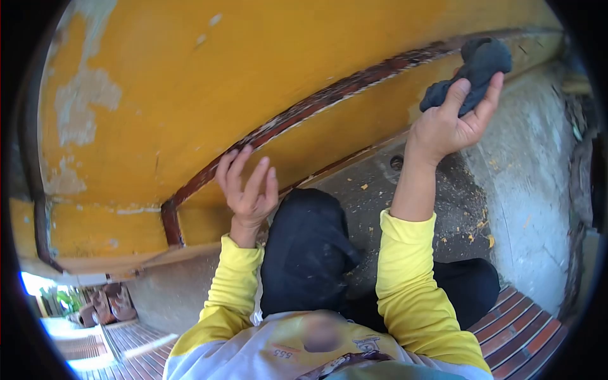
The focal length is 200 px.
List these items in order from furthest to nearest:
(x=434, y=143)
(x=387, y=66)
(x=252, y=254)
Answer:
(x=252, y=254) → (x=387, y=66) → (x=434, y=143)

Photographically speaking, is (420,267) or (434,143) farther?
(420,267)

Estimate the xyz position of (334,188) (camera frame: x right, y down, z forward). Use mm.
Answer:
(89, 16, 641)

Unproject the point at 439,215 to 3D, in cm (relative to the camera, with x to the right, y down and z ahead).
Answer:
(41.6, 10.2, 50.4)

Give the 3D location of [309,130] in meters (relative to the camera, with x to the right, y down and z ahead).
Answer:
(0.003, -0.080, 0.288)

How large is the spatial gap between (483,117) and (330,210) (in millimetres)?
245

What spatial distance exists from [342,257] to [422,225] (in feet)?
0.501

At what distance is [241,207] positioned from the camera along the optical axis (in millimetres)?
285

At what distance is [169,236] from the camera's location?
0.329m

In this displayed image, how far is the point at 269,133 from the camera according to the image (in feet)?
0.914

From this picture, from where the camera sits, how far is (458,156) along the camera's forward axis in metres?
0.489

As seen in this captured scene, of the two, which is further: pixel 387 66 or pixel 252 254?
pixel 252 254

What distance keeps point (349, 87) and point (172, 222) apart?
1.401 ft

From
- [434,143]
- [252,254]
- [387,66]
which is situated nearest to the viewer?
[434,143]

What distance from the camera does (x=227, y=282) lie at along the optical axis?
0.313 meters

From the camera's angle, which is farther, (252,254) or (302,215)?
(252,254)

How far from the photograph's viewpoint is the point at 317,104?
256mm

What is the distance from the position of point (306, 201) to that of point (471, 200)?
53.7 centimetres

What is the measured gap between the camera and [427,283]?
23.3cm

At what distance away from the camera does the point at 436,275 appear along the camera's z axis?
0.246 meters

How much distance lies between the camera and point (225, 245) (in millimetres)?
332

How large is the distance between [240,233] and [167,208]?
0.189 meters

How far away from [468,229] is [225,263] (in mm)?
687
